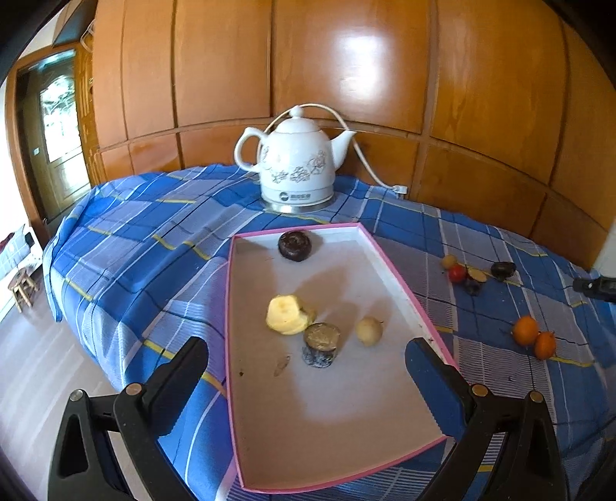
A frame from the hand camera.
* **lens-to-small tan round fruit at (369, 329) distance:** 21 cm.
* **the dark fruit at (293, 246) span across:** 4 cm.
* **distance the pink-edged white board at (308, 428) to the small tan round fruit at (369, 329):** 10 cm.
